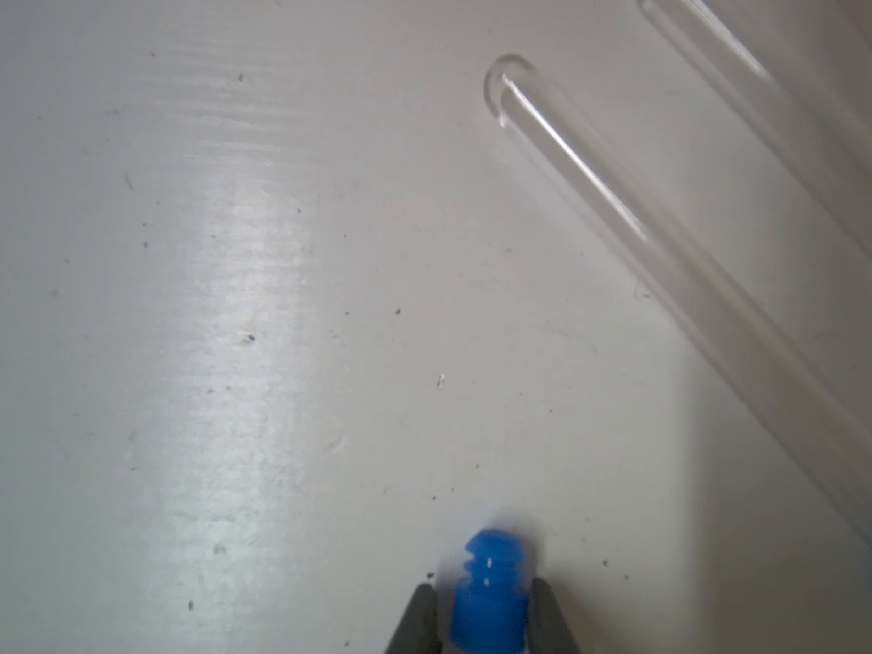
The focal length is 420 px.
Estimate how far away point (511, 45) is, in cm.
10.9
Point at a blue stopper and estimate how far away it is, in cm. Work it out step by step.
Position in the image: (491, 593)
Edge pixels: (456, 590), (527, 595)
Span in pixels = √((527 − 456)² + (595 − 590)²) = 71 px
Real span ≈ 1.6 cm
Distance = focal length × real span ÷ span in pixels = 420 × 1.6 ÷ 71 = 9.5 cm
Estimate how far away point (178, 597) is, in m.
0.098
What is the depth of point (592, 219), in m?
0.106
